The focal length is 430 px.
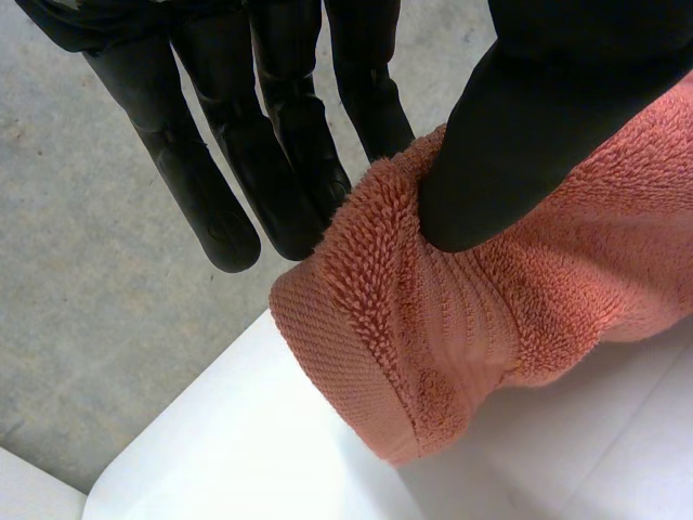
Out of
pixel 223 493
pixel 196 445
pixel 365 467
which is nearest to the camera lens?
pixel 365 467

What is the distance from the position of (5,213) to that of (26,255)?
57mm

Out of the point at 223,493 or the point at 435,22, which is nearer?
the point at 223,493

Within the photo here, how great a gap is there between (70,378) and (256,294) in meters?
0.289

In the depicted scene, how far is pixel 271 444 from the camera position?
16.50 inches

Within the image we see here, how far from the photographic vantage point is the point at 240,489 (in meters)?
0.398

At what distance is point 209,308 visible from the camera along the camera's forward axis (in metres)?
0.671

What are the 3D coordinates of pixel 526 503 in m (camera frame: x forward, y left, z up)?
(0.237, -0.101, -0.135)

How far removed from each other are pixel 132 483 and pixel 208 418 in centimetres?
13.4

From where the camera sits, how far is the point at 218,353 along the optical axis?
27.08 inches

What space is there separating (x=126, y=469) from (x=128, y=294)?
0.248m

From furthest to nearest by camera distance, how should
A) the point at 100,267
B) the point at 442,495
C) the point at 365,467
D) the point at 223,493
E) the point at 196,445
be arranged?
the point at 100,267, the point at 196,445, the point at 223,493, the point at 365,467, the point at 442,495

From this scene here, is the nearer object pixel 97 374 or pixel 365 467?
pixel 365 467

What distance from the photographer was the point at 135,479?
0.552 metres

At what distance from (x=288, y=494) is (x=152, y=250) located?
0.417 m

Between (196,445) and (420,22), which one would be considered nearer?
(196,445)

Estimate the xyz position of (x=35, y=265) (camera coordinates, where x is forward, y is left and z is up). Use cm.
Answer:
(56.7, 42.1, -0.3)

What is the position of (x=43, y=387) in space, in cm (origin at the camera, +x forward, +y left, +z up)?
(59.6, 43.0, -17.5)

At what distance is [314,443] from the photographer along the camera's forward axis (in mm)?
380

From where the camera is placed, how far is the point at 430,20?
2.417 ft

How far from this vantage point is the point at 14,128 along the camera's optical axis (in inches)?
21.00

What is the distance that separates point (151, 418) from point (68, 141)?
1.388ft

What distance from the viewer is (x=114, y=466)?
63.2cm
